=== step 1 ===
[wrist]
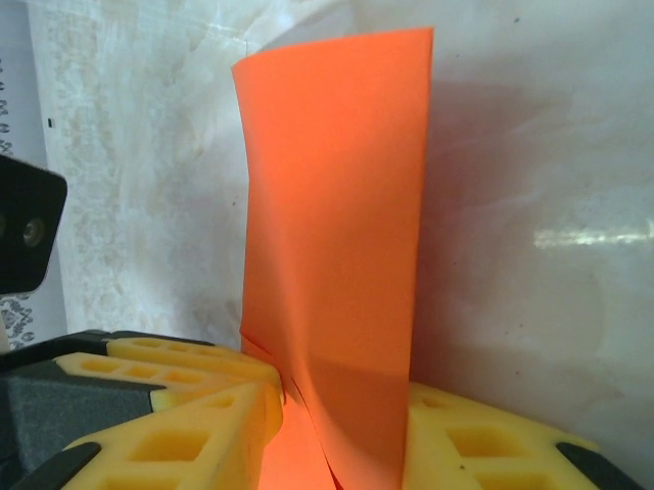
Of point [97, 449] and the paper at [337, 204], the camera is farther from the paper at [337, 204].
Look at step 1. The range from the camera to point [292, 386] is 0.12 m.
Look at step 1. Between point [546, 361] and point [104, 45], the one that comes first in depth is point [546, 361].
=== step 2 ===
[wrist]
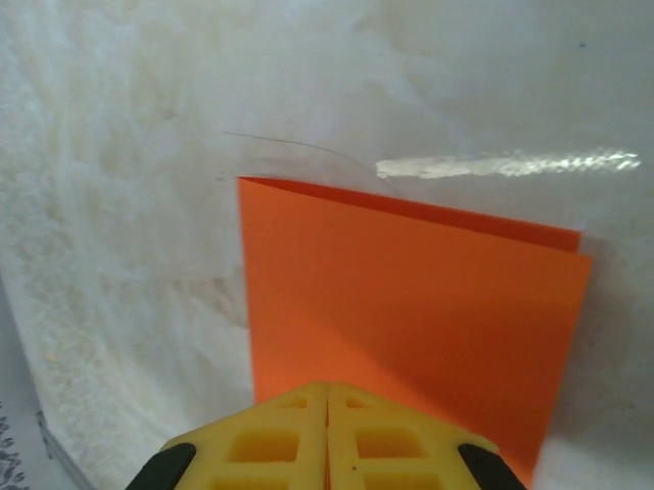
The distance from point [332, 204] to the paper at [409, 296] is 0.03 m.
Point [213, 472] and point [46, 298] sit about 0.39 m from each other.
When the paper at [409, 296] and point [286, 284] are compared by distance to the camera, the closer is the paper at [409, 296].
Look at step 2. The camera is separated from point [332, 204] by 0.11 m.
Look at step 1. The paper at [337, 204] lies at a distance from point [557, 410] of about 0.06 m.
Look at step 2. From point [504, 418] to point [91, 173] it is 0.23 m.
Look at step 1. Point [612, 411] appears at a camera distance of 0.07 m.
